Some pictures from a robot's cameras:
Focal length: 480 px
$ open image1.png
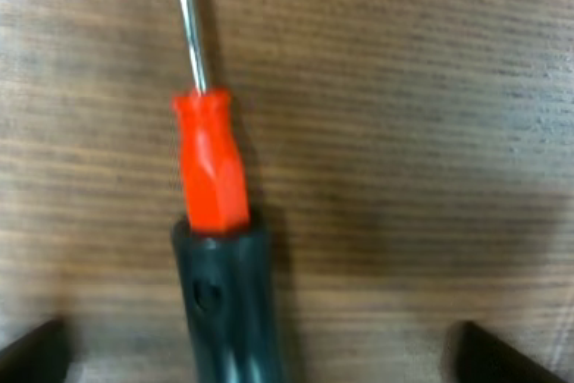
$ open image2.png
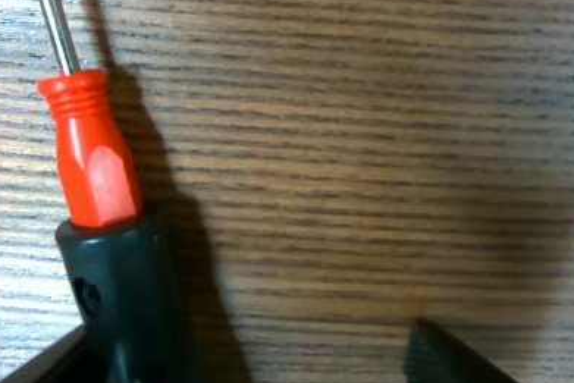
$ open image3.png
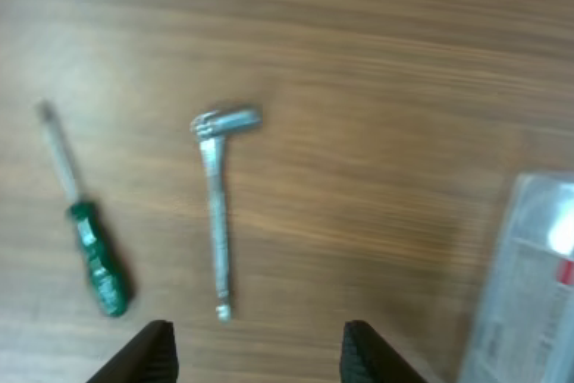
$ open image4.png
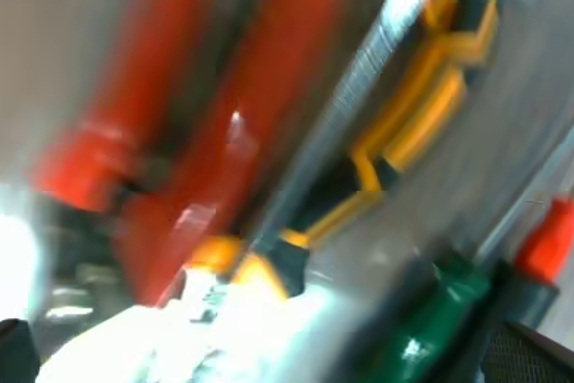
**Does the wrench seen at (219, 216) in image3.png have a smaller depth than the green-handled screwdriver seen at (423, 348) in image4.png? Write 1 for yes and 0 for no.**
0

